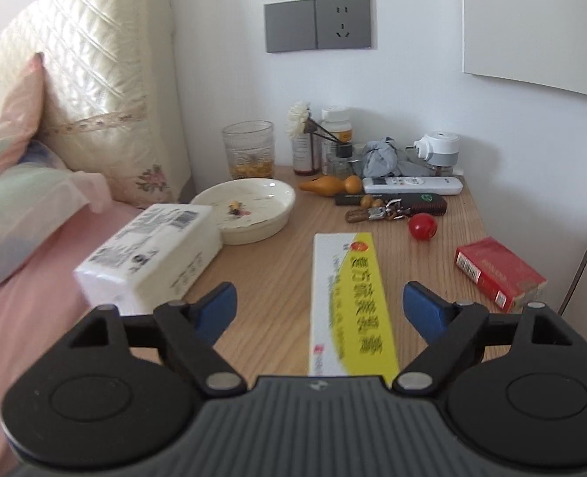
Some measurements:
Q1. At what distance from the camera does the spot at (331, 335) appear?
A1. 19.9 cm

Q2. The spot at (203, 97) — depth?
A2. 55.8 cm

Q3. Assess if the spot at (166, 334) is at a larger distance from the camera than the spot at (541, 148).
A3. no

